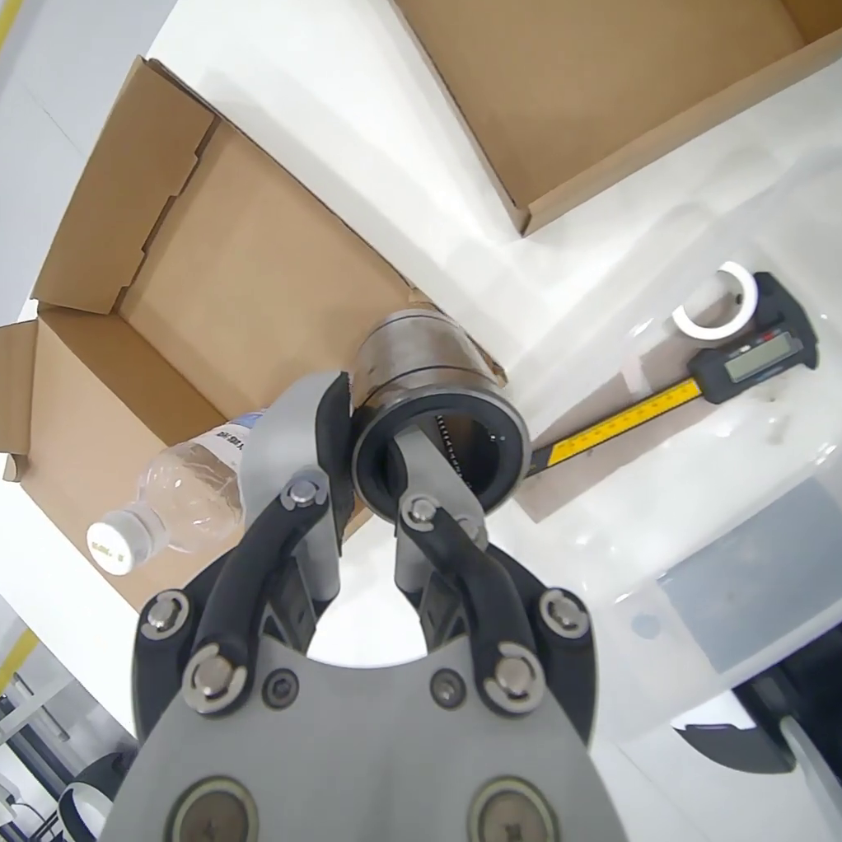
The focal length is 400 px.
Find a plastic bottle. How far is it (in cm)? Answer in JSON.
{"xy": [188, 505], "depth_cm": 21.2}
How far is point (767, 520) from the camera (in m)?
0.262
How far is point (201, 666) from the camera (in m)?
0.060
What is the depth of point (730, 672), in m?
0.210
